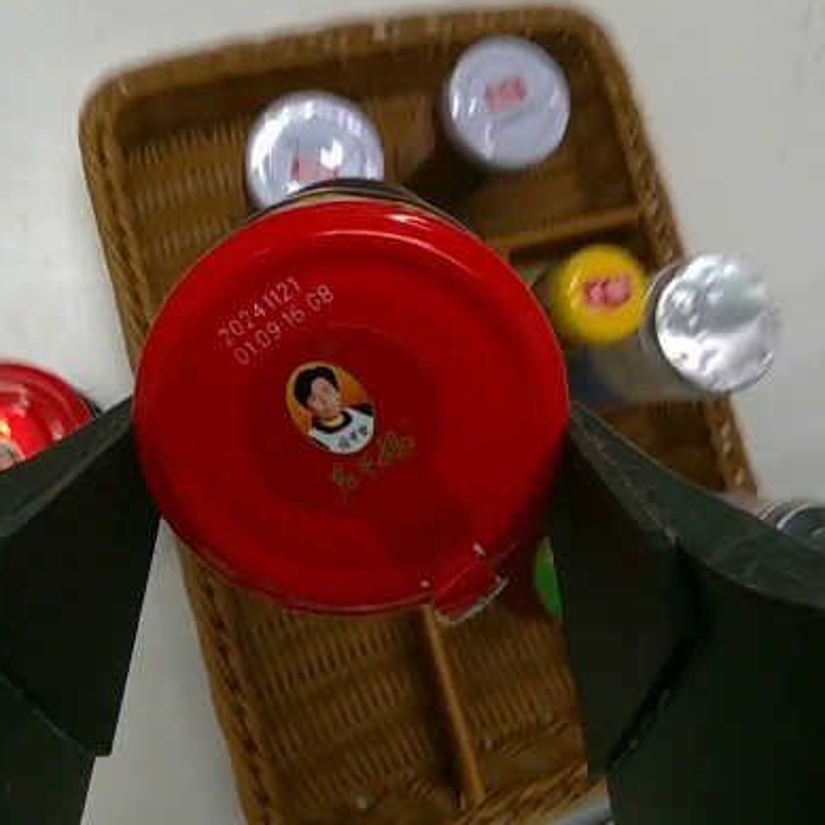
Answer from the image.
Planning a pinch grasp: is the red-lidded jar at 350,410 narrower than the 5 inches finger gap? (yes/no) yes
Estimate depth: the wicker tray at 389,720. 16.9 inches
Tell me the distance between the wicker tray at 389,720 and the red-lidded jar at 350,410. 14.3 inches
